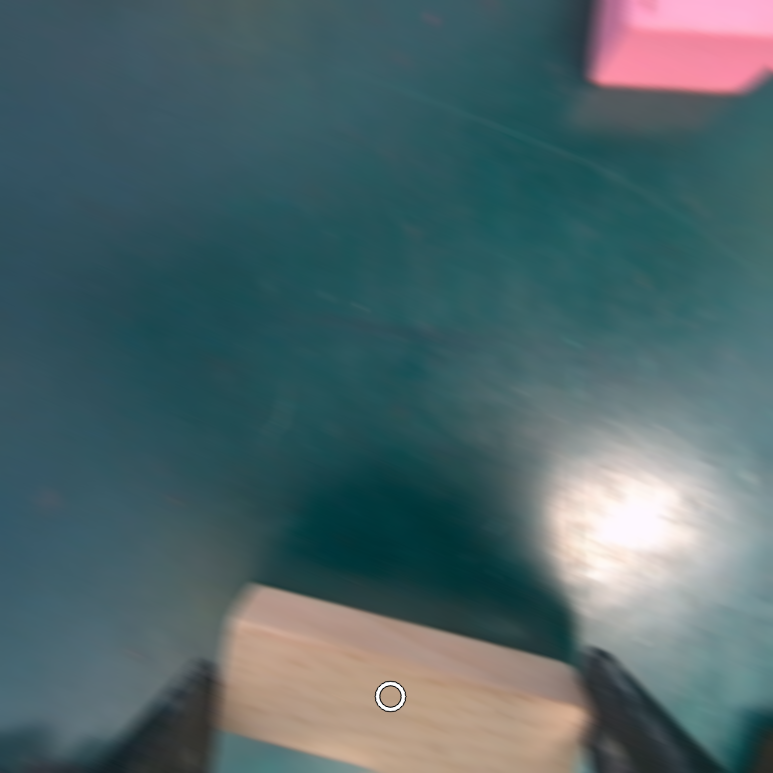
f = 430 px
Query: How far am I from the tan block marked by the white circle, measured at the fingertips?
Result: ~0.013 meters
